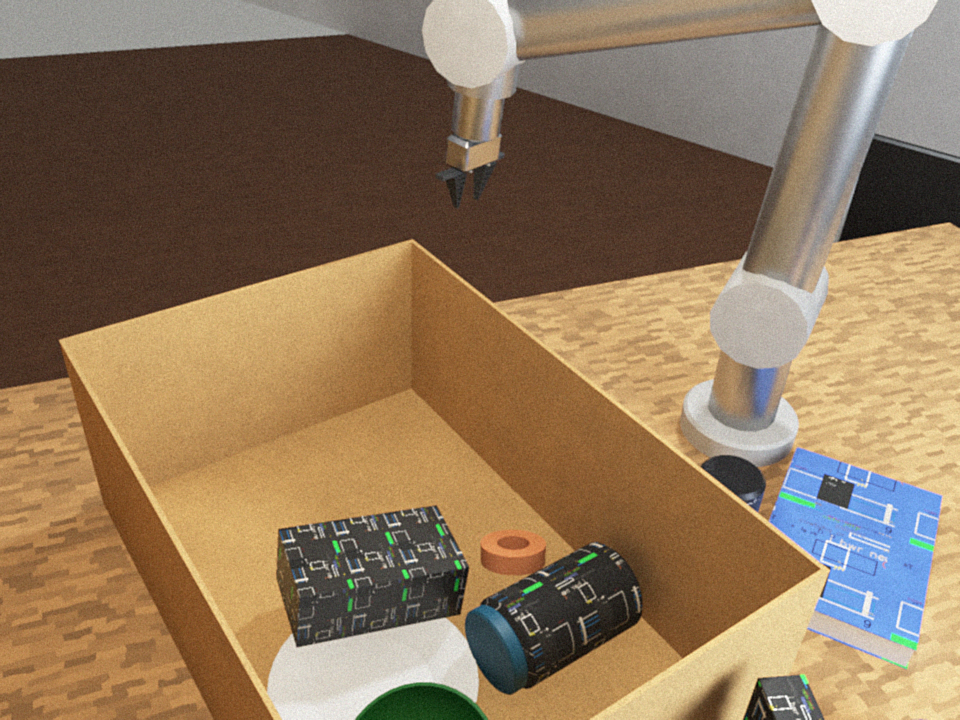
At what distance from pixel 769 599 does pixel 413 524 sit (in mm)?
338

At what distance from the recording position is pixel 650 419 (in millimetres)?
1183

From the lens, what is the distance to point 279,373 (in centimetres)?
106.7

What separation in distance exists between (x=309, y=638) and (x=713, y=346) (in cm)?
74.2

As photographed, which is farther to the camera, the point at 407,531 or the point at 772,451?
the point at 772,451

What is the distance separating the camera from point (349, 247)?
3136 mm

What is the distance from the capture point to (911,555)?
971 mm

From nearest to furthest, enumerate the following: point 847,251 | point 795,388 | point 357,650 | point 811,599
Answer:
1. point 811,599
2. point 357,650
3. point 795,388
4. point 847,251

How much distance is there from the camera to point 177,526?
39.17 inches

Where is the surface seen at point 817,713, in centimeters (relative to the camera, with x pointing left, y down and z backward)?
(-23.5, 24.6, -64.2)

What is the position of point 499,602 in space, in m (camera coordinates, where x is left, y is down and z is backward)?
(-0.017, 0.215, -0.820)

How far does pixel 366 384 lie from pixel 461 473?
175mm

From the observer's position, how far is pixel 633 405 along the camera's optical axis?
3.953ft

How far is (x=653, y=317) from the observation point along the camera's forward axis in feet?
4.524

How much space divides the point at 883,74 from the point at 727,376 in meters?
0.379

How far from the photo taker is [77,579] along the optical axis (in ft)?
3.067

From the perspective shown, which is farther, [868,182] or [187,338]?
[868,182]
